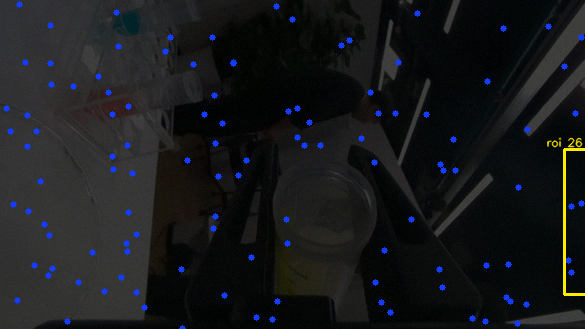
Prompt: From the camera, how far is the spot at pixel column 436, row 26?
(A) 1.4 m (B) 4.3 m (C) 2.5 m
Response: B

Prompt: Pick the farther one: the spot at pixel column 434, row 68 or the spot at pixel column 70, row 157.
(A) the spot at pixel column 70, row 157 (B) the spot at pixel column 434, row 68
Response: B

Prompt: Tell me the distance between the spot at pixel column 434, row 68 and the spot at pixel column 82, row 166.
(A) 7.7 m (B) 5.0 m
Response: B

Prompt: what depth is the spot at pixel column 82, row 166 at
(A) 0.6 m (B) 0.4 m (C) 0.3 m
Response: C

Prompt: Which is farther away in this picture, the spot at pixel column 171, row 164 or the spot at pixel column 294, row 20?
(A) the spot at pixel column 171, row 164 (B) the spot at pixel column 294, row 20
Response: B

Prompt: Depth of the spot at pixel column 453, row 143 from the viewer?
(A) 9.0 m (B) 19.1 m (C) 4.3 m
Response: C

